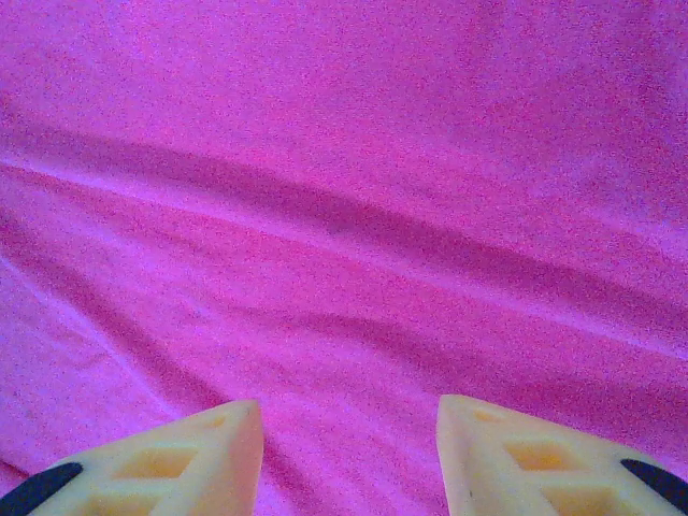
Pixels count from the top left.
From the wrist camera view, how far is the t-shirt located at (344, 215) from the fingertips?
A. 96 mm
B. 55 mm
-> A. 96 mm
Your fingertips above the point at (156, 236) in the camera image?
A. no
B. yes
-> A. no
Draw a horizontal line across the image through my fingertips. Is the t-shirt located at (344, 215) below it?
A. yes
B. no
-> B. no
